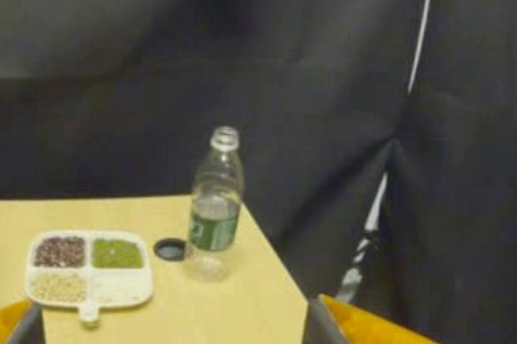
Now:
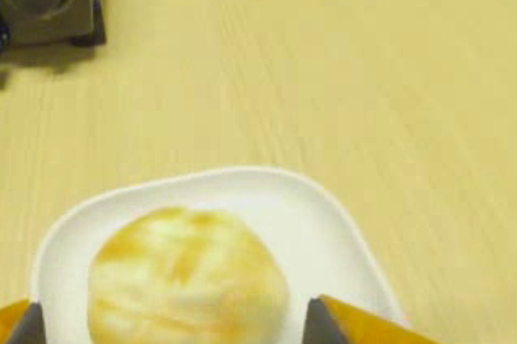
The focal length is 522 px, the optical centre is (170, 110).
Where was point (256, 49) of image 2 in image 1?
out of view
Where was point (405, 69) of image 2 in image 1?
out of view
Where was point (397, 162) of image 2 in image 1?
out of view
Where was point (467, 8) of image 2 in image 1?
out of view
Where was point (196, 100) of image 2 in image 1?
out of view
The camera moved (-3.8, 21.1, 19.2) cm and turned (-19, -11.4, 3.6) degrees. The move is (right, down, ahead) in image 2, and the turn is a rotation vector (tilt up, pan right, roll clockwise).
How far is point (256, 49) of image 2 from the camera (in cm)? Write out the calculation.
In image 1: out of view, so can't triangulate
Depth by eye ≈ 34.0 cm
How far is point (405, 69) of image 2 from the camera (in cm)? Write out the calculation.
In image 1: out of view, so can't triangulate
Depth by eye ≈ 31.1 cm
